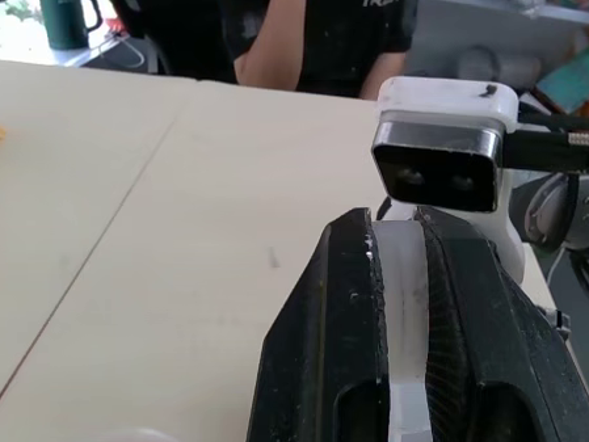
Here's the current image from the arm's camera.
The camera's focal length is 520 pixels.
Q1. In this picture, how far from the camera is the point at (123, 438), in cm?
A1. ~22.8 centimetres

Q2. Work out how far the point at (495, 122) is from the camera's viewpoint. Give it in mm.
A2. ~145 millimetres

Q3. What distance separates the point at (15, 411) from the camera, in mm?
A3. ~323 millimetres

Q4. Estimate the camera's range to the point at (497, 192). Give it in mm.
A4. ~158 millimetres

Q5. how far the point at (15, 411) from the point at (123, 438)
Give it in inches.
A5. ~5.3 inches

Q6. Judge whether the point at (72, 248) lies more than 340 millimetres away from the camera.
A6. yes

